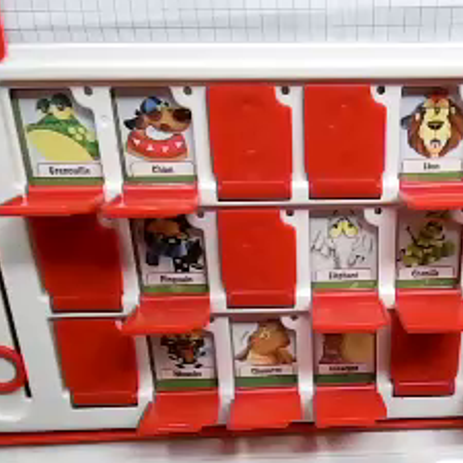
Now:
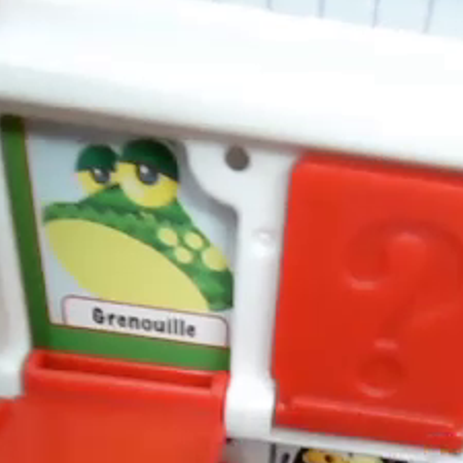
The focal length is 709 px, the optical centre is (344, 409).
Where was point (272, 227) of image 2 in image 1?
[105, 114]
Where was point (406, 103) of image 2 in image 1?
[135, 62]
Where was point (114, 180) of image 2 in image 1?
[49, 111]
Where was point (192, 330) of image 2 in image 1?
[88, 170]
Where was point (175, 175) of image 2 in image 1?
[70, 104]
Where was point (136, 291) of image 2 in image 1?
[64, 156]
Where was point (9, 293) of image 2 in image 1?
[17, 160]
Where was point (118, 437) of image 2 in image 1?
[64, 199]
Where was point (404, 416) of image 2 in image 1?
[172, 185]
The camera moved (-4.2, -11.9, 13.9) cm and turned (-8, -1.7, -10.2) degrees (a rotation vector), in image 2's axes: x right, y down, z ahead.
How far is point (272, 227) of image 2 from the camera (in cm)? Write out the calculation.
In image 1: (105, 114)
Lens distortion: small
Corrected for the turn = (105, 114) rotated by (8, 1.7, 10.2) degrees = (180, -46)
Shift in y = -46 − 227 = -273 px
Pixels from centre = -46 − 409 = -455 px
Depth = (focal length × move down − pixels from centre × move ahead) ÷ shift = (709 × (-11.9) − (-455) × 13.9) ÷ (-273) = (-8437.1 − (-6324.5)) ÷ (-273) = -2112.6 ÷ (-273) = 7.7 cm
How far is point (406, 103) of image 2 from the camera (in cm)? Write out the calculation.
In image 1: (135, 62)
Lens distortion: small
Corrected for the turn = (135, 62) rotated by (8, 1.7, 10.2) degrees = (219, -101)
Shift in y = -101 − 103 = -204 px
Pixels from centre = -101 − 409 = -510 px
Depth = (focal length × move down − pixels from centre × move ahead) ÷ shift = (709 × (-11.9) − (-510) × 13.9) ÷ (-204) = (-8437.1 − (-7089)) ÷ (-204) = -1348.1 ÷ (-204) = 6.6 cm
